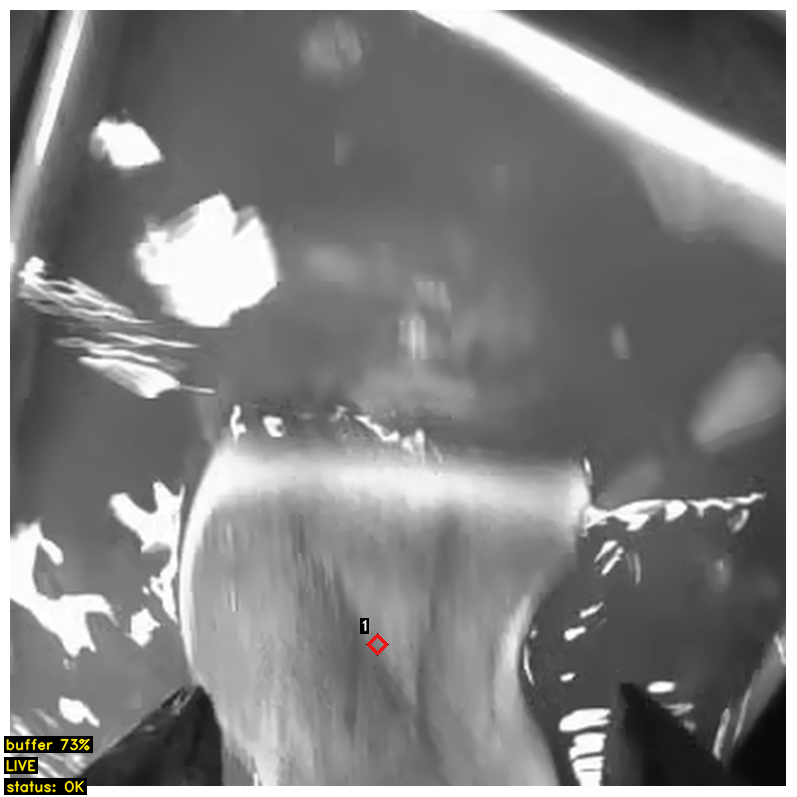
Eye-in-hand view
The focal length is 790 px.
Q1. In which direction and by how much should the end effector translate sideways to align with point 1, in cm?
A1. left 0.6 cm

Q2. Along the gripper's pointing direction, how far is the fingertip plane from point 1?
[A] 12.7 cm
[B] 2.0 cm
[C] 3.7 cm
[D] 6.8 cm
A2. [C]

